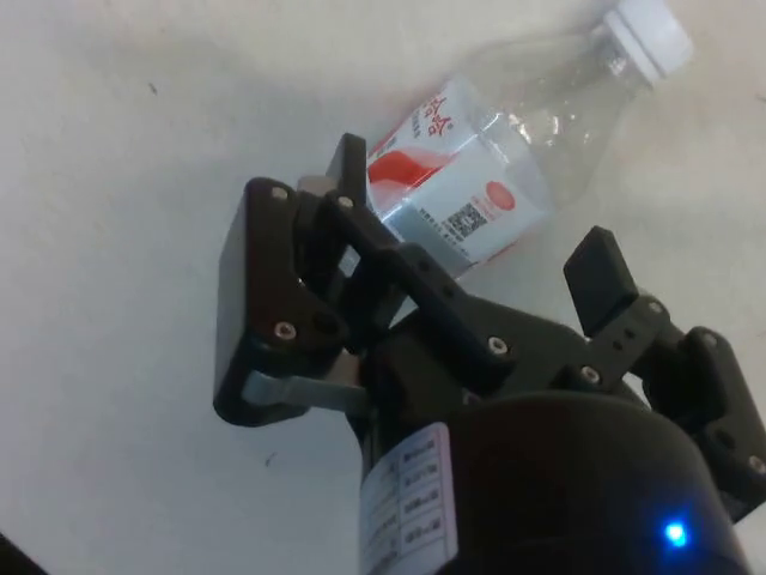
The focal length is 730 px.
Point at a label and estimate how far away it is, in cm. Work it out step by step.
Location: (474, 186)
Endpoints: (403, 122), (510, 244)
Size in pixels = sqrt((510 - 403)^2 + (244 - 122)^2) = 162 px
True size: about 6.4 cm
Depth = focal length * true size / size in pixels = 730 * 6.4 / 162 = 28.8 cm
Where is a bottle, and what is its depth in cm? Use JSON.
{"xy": [504, 149], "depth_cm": 26.0}
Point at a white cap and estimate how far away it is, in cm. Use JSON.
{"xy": [644, 26], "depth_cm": 24.9}
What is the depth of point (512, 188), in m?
0.266
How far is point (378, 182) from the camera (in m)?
0.282
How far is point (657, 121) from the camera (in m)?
0.315
